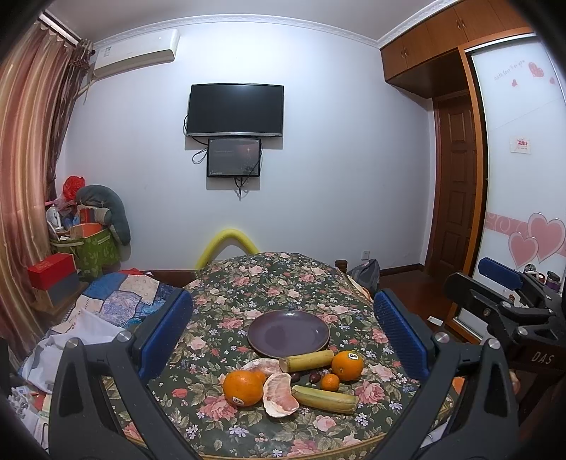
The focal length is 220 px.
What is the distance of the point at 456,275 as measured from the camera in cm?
10.4

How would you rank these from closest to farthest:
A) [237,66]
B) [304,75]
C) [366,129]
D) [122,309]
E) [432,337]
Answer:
[432,337]
[122,309]
[237,66]
[304,75]
[366,129]

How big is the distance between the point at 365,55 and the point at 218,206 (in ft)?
6.78

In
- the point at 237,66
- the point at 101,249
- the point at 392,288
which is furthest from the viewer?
the point at 392,288

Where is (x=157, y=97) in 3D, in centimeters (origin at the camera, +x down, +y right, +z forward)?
(-106.3, -102.9, 131.3)

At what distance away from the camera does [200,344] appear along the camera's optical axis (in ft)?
1.32

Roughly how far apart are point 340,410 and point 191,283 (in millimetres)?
736

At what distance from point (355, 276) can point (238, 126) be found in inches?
57.16

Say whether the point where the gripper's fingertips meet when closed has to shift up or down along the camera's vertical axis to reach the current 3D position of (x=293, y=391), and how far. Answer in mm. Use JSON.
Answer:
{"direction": "down", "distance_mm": 235}

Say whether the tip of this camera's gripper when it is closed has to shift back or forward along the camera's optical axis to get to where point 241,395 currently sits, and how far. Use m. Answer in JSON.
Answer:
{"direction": "forward", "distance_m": 0.128}

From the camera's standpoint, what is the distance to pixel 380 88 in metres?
1.68

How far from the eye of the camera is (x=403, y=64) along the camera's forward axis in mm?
1333

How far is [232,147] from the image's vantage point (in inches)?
58.12

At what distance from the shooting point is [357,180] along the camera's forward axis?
1823 millimetres

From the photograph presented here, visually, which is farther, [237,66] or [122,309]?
[237,66]

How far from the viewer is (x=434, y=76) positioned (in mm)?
1255

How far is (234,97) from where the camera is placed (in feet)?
4.59

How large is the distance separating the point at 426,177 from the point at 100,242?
3111mm

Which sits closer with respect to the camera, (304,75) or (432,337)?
(432,337)

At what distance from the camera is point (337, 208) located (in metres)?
1.84

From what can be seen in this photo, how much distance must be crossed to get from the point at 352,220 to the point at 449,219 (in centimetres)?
110.6

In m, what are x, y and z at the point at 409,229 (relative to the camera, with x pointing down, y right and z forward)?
(0.013, 1.363, 2.087)

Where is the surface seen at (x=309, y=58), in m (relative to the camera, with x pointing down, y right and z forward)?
(-1.507, 0.223, 1.490)

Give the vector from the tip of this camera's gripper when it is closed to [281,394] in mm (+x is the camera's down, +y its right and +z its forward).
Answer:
(235, -4, 147)

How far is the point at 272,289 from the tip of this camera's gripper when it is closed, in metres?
0.62

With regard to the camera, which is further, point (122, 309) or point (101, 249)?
point (101, 249)

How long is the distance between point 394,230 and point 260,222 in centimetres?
135.9
